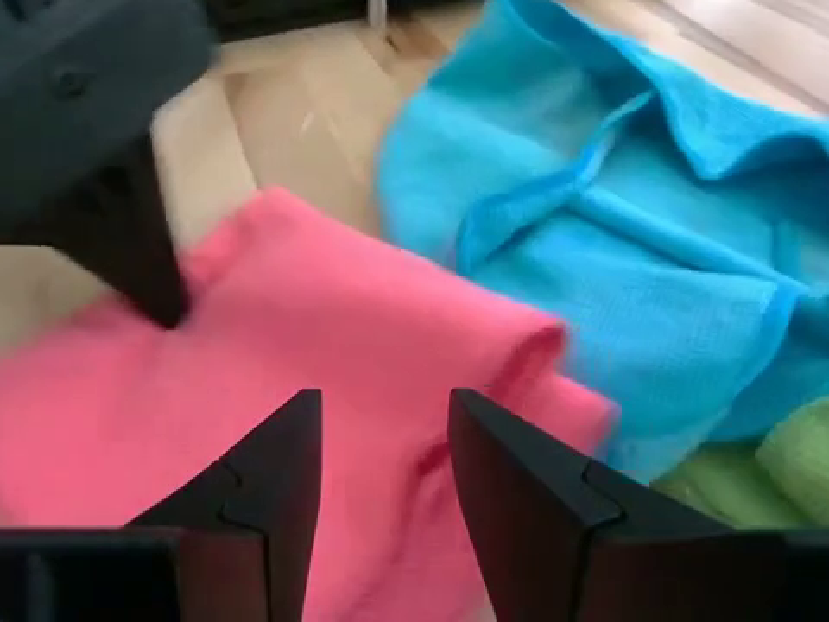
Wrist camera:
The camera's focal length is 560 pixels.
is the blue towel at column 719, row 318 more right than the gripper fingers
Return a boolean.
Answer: True
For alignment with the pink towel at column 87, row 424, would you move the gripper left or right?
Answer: left
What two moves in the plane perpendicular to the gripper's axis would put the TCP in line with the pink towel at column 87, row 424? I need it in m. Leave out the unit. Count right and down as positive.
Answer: [-0.091, 0.038]
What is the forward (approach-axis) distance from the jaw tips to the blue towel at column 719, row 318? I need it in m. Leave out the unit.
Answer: 0.041
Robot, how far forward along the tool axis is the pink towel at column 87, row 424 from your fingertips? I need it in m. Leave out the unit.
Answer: 0.056
